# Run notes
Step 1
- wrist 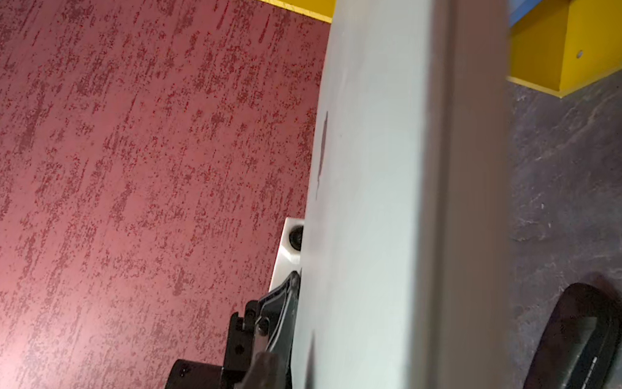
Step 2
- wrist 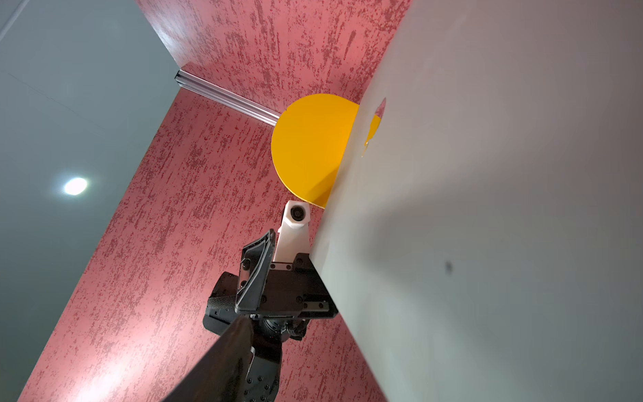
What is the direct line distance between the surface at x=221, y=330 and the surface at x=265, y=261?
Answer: They're about 7.3 in apart.
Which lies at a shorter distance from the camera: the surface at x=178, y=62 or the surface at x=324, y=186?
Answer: The surface at x=324, y=186 is closest.
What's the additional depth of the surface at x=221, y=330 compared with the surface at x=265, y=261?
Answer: It's 4.4 in deeper.
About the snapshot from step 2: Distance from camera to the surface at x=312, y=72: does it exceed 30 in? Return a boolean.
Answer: false
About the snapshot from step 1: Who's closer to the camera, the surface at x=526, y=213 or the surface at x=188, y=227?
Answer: The surface at x=526, y=213, I think.
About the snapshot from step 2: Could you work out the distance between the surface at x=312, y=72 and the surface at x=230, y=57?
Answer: Approximately 8.6 in.
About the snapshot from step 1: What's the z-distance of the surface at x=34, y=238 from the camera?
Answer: Approximately 29.1 in.
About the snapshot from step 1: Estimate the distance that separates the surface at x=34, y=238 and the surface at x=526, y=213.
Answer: ~31.0 in
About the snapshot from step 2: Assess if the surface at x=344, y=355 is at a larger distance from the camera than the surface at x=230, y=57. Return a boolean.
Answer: true
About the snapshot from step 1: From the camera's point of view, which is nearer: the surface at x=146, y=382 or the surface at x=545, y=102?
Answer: The closer one is the surface at x=545, y=102.
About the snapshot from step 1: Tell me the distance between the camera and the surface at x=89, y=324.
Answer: Looks like 29.0 in.
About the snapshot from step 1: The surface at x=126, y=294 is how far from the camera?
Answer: 29.3 in from the camera.
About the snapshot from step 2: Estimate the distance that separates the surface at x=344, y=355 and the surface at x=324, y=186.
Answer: Around 20.9 in.
